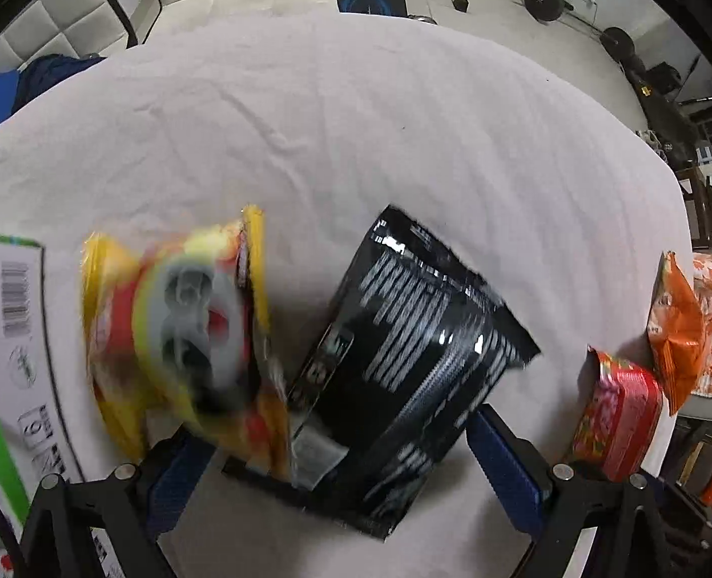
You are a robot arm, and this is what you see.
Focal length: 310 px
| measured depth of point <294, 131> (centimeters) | 10 |
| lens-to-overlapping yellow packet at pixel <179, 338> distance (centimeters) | 6 |
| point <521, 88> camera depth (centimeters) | 12 |
